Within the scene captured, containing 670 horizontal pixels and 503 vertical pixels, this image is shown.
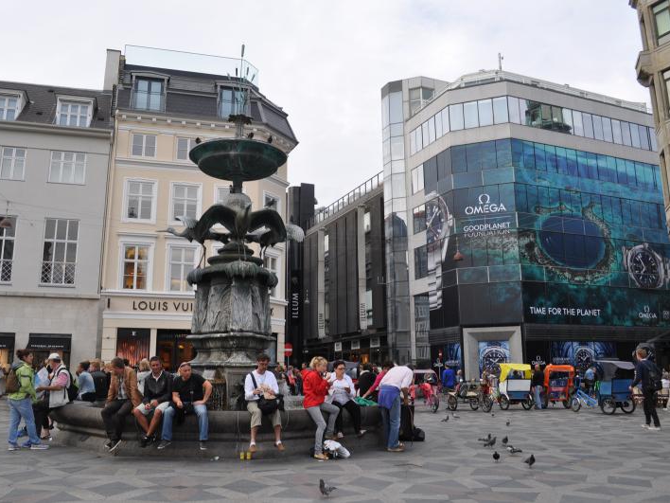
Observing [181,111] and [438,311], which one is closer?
[181,111]

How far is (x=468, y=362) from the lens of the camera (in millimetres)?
39455

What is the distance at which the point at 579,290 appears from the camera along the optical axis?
40663mm

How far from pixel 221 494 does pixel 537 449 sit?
648 centimetres

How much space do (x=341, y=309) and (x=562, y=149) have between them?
25.4 meters

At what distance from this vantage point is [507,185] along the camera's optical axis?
40.5m

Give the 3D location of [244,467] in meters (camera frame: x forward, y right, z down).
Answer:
(8.23, -1.24, 2.96)

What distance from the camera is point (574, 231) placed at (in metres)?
41.7

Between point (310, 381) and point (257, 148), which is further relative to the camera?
point (257, 148)

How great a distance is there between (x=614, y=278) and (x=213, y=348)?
37893 mm

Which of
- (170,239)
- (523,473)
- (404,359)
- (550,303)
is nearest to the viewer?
(523,473)

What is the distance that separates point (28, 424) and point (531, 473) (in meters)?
7.83

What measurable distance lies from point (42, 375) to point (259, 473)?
5.12 meters

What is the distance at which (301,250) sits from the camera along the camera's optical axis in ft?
223

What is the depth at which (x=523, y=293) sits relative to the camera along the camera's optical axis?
3874 cm

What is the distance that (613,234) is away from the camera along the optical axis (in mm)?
43197

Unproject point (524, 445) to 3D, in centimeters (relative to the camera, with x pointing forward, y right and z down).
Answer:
(1138, 357, 365)

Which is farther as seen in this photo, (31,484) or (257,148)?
(257,148)

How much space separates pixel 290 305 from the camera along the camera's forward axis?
63109 millimetres

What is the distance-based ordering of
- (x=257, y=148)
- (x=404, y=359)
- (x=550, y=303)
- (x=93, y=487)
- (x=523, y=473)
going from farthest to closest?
(x=404, y=359)
(x=550, y=303)
(x=257, y=148)
(x=523, y=473)
(x=93, y=487)

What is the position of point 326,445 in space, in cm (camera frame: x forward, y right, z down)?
(916, -12, 295)

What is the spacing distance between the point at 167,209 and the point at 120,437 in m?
25.1

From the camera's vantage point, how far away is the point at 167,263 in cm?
3202
